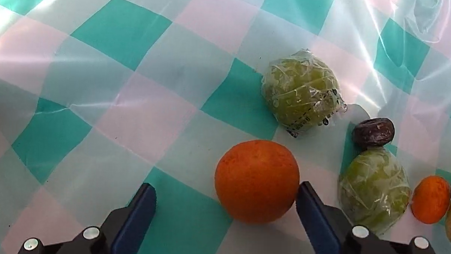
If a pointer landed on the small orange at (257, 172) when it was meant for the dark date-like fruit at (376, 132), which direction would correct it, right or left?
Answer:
right
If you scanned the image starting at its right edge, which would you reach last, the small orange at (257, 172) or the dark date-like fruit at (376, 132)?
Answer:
the small orange
